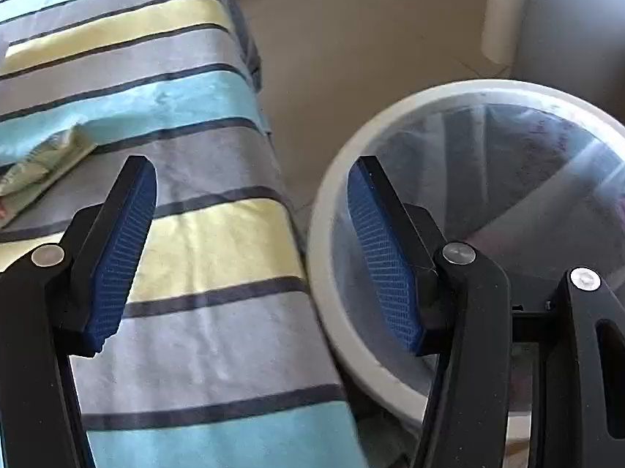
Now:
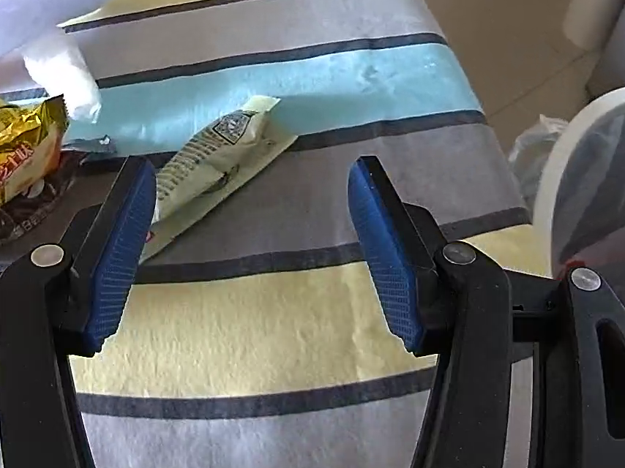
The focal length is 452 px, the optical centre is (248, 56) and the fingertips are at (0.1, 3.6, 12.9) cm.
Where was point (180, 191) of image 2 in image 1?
[15, 179]
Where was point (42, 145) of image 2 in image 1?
out of view
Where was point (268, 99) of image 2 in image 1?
[79, 120]
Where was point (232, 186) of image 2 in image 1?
[53, 178]
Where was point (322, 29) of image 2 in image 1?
[136, 70]
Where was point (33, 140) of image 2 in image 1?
out of view
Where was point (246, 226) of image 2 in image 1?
[59, 203]
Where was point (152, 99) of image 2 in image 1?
[18, 128]
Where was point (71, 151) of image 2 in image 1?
out of view
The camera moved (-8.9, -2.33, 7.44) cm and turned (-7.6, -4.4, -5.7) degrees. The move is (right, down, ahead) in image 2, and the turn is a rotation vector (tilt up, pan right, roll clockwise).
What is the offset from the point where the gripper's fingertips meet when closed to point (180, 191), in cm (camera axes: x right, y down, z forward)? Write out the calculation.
In image 1: (15, 179)
Lens distortion: too large to triangulate
Estimated depth ≈ 15.5 cm
Right of the camera ≈ -2.4 cm
Down from the camera ≈ 4.8 cm
From the fingertips = (right, down, depth) − fingertips = (-2.4, 4.8, 15.5) − (0.1, 3.6, 12.9) = (-2.5, 1.2, 2.6) cm
Between the fingers? no
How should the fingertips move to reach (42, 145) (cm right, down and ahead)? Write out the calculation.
In image 1: out of view, so can't triangulate
Estimated depth ≈ 15.7 cm
Right of the camera ≈ -7.9 cm
Down from the camera ≈ 3.4 cm
From the fingertips = (right, down, depth) − fingertips = (-7.9, 3.4, 15.7) − (0.1, 3.6, 12.9) = (-8.0, -0.2, 2.8) cm
Between the fingers? no
